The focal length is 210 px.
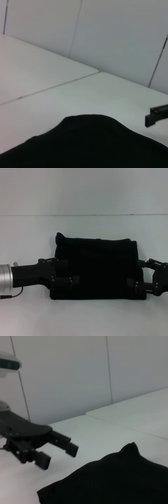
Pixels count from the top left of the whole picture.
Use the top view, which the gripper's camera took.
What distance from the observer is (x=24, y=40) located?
104.6 centimetres

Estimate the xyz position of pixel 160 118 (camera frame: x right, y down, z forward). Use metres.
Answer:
(0.142, 0.064, 0.396)

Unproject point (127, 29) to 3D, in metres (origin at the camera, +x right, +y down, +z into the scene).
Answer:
(0.170, -0.211, 0.827)

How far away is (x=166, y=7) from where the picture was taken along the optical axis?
753 mm

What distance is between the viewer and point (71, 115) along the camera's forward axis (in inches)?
18.61

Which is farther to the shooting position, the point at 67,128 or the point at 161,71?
the point at 161,71

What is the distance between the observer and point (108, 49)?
0.878 m

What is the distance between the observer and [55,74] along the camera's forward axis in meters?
0.710

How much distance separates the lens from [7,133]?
36.3 centimetres

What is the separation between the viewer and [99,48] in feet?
2.932

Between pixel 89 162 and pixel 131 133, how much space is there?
13.4cm

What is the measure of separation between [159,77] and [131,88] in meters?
0.125

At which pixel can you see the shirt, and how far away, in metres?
(93,147), 0.378 metres

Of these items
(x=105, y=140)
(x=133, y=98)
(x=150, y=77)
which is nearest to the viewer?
(x=105, y=140)

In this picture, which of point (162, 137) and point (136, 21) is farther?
point (136, 21)

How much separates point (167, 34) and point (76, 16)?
0.374 m

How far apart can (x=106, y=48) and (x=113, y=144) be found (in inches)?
21.60

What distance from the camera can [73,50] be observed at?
0.948 metres
